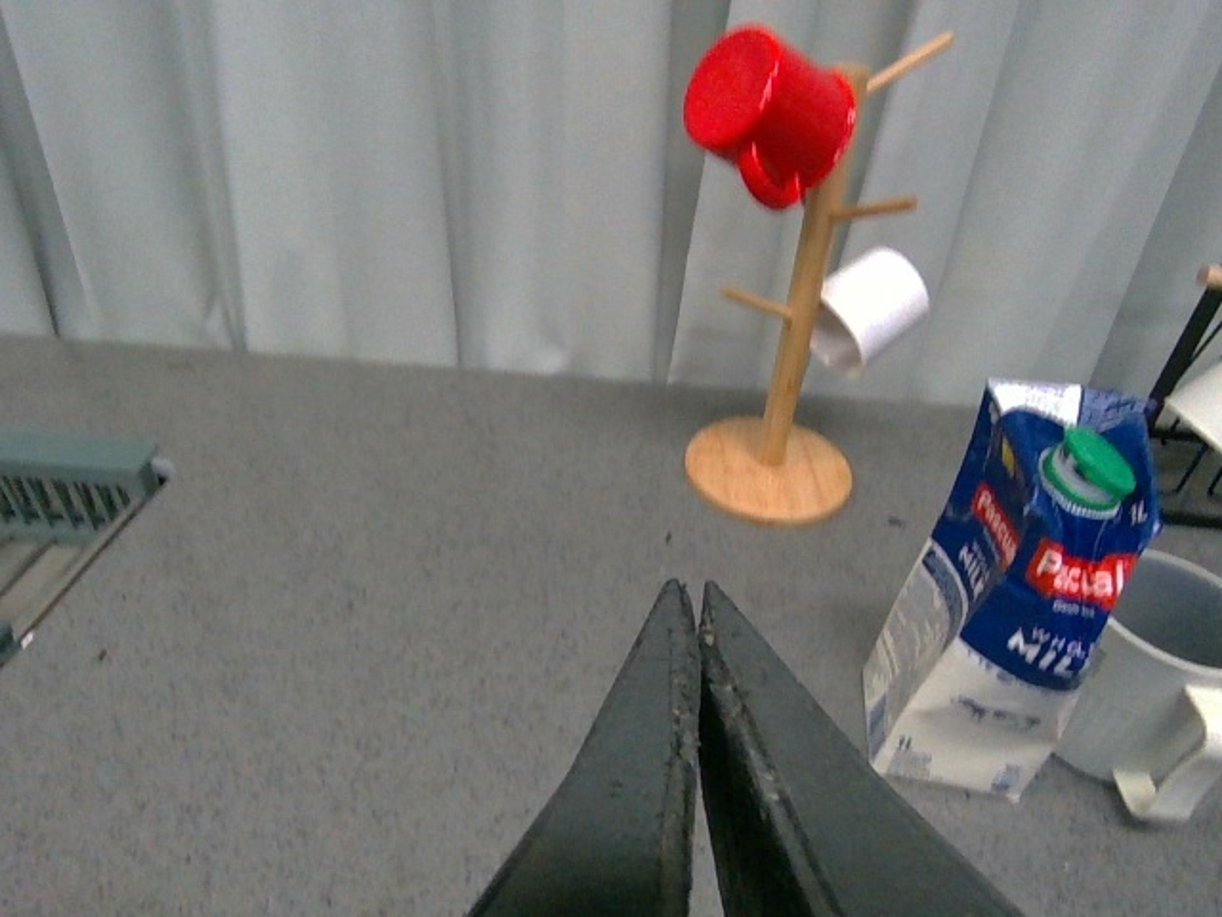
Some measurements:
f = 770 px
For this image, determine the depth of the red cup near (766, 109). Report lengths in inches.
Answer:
15.1 inches, roughly.
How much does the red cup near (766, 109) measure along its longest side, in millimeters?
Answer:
Around 92 millimeters, longest side.
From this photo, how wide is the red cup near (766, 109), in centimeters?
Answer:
Close to 6.4 centimeters.
